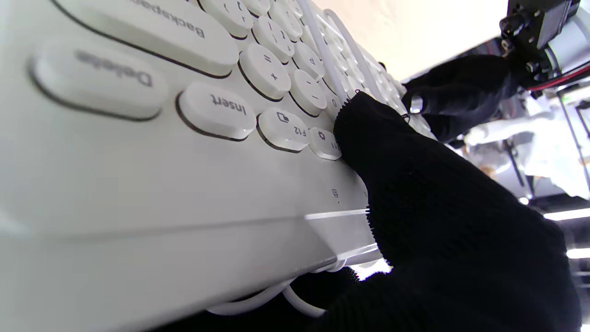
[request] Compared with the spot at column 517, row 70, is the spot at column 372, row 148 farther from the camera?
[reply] no
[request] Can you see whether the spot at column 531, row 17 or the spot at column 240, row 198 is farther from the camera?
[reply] the spot at column 531, row 17
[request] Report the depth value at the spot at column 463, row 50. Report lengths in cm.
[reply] 72.6 centimeters
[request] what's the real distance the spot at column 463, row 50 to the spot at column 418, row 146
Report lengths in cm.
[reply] 87.5 centimeters
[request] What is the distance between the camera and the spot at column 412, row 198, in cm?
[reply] 6.7 centimeters
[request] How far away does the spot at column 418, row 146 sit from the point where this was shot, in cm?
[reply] 7.2 centimeters
